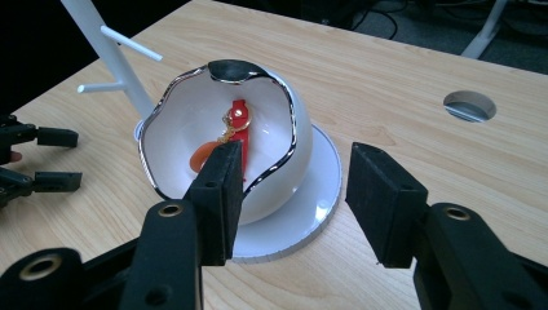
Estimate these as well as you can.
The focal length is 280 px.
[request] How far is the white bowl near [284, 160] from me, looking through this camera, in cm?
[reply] 18.2cm
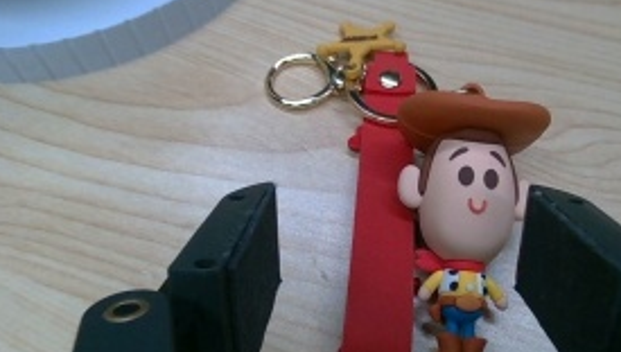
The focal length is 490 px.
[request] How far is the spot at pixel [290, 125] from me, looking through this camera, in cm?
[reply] 16.2cm
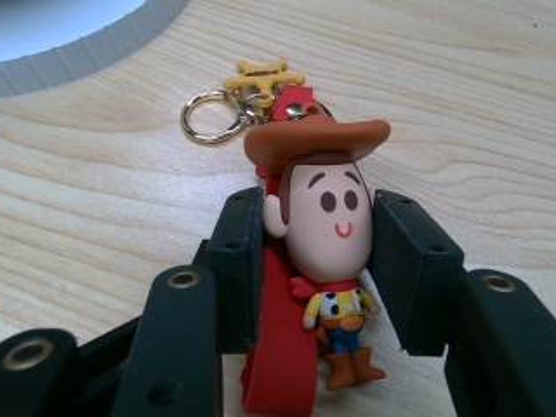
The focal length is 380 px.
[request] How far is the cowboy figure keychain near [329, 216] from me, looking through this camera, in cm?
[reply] 8.4cm
